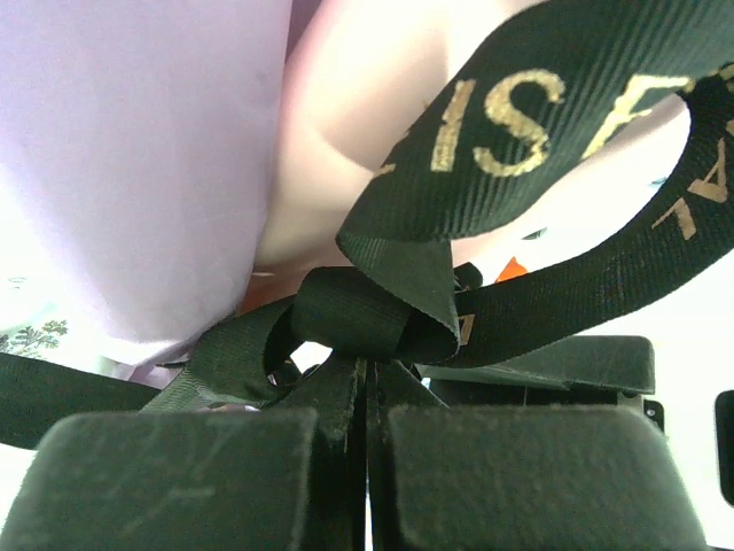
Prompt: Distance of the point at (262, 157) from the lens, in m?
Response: The point at (262, 157) sits about 0.095 meters away.

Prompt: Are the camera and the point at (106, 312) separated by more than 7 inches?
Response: No.

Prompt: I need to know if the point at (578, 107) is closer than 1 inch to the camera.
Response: No.

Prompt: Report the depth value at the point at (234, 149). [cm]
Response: I'd estimate 8.8 centimeters.

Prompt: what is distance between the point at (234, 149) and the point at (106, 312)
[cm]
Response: About 4.7 centimeters apart.

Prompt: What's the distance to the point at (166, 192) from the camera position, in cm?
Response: It's 8.3 centimeters away.

